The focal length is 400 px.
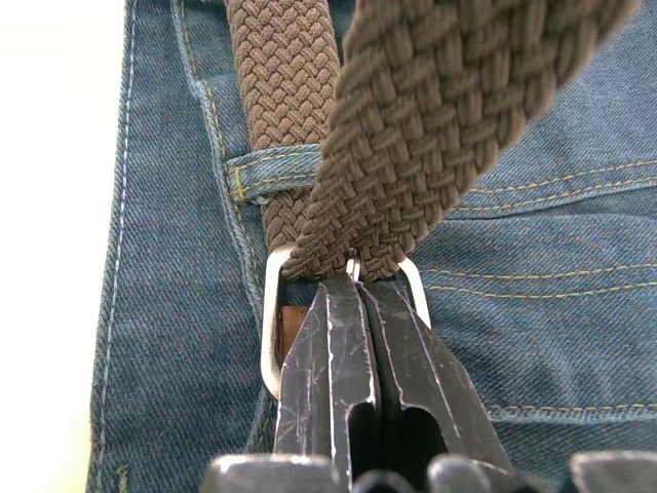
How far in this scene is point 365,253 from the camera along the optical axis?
0.303 ft

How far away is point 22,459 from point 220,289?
57 mm

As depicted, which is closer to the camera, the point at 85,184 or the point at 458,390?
the point at 458,390

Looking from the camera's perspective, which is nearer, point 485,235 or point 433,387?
point 433,387

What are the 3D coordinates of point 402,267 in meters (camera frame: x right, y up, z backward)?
(0.019, -0.005, -0.101)

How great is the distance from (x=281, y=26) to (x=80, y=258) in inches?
3.46

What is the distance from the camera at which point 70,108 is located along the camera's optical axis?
12.4cm

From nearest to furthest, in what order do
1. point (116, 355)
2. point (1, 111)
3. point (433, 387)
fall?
point (433, 387) → point (116, 355) → point (1, 111)

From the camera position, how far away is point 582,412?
9.6cm

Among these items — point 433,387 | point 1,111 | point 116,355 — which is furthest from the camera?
point 1,111

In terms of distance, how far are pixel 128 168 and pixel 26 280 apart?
0.132ft

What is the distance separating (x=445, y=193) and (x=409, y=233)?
14 millimetres

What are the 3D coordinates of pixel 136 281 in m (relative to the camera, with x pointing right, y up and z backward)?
(-0.051, -0.009, -0.105)

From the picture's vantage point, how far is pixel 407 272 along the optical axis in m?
0.101

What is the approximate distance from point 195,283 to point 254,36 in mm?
75

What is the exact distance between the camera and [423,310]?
0.314 ft

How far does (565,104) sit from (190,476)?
0.531 feet

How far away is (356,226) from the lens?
3.14 inches

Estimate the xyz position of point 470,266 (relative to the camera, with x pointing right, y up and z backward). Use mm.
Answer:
(39, -6, -111)

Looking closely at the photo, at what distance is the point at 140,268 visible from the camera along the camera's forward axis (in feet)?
0.350

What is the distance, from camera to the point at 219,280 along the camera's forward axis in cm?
10.7

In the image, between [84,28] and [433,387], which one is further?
[84,28]

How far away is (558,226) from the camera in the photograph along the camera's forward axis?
0.118 metres
